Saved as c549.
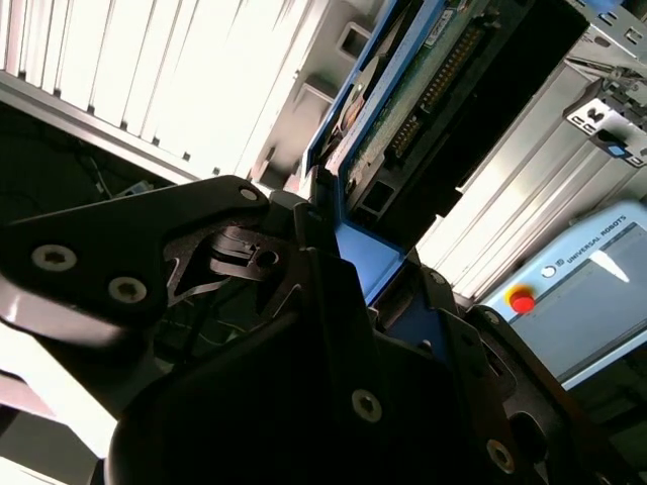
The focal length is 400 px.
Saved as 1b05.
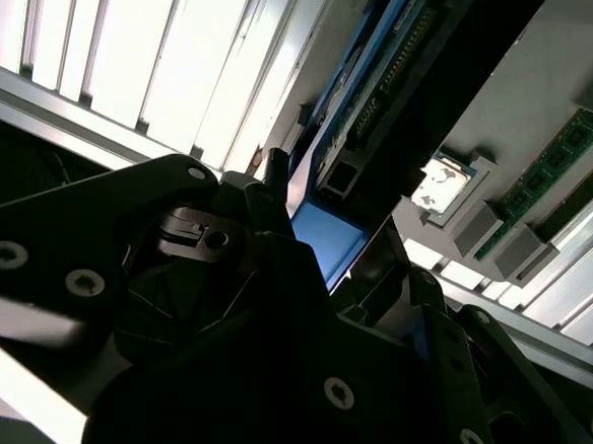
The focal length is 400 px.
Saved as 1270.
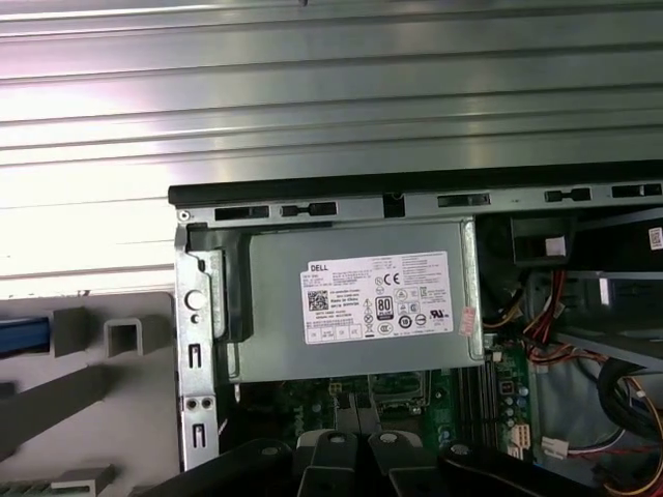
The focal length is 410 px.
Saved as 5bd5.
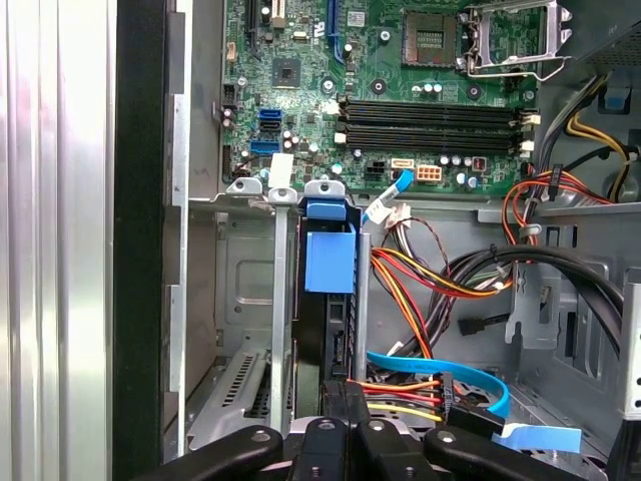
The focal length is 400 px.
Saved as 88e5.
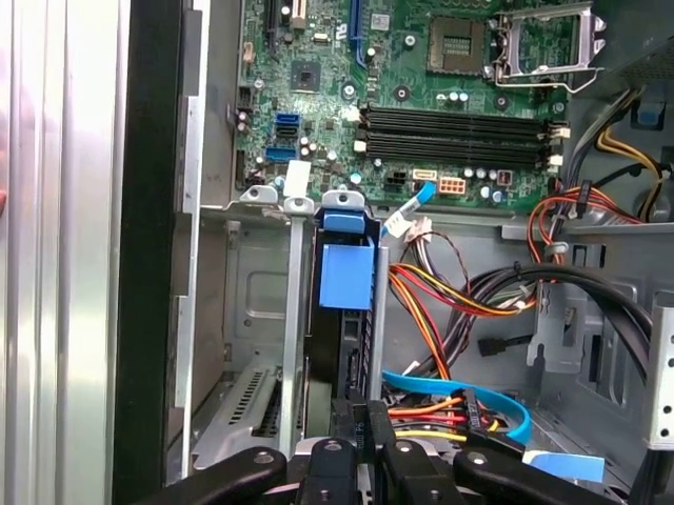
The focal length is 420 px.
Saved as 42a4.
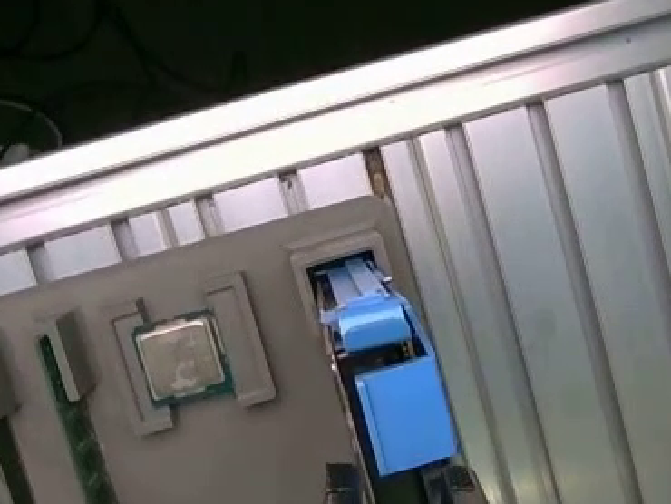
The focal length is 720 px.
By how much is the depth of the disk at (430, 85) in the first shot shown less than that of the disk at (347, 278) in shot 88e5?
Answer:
5.6 cm
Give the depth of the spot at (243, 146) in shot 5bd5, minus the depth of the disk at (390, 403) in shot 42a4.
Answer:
12.5 cm
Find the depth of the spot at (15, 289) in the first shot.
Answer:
6.1 cm
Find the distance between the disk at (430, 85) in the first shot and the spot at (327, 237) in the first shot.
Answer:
5.4 cm
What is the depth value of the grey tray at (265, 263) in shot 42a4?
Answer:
32.6 cm
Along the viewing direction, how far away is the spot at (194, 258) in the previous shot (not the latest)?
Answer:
16.1 cm
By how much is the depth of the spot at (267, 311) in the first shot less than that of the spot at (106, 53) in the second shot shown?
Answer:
14.6 cm
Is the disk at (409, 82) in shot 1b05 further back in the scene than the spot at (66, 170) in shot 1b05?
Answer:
no
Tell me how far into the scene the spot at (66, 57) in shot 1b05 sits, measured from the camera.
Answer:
25.0 cm
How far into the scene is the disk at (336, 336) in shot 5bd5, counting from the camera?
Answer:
17.8 cm
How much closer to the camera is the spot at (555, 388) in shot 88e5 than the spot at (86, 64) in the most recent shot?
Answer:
82.7 cm
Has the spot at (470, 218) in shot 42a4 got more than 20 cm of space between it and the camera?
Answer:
yes
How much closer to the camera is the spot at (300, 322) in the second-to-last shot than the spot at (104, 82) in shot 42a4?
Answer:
95.7 cm
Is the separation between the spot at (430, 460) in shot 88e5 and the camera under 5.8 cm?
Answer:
no
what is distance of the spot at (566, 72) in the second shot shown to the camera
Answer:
23.0 cm
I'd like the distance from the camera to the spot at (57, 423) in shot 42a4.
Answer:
33.2 cm
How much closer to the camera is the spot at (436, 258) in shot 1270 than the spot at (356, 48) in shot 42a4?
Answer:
91.7 cm
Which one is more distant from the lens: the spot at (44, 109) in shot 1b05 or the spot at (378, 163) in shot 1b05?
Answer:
the spot at (44, 109) in shot 1b05
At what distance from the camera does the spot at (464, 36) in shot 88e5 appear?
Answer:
30.3 cm
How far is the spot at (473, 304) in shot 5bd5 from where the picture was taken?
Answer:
33.1 cm
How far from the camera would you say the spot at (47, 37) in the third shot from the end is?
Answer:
31.6 cm
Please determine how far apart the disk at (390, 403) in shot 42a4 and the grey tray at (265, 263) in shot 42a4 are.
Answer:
15.7 cm
